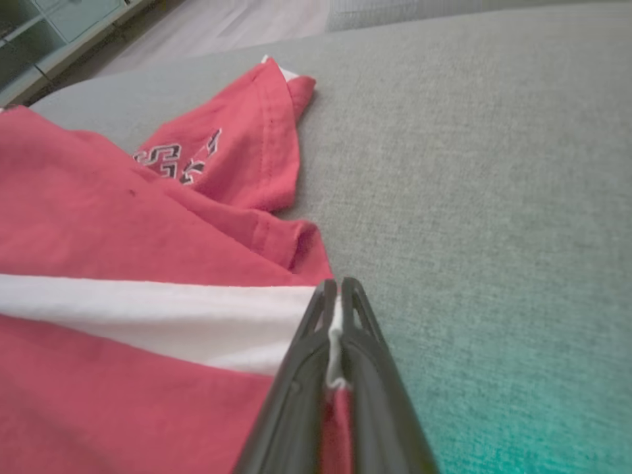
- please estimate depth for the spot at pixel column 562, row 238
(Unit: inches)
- approx. 4.1 in
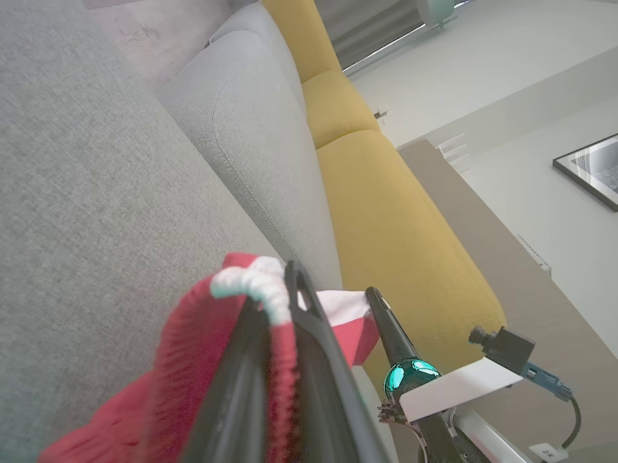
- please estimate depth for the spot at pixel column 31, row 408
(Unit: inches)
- approx. 3.2 in
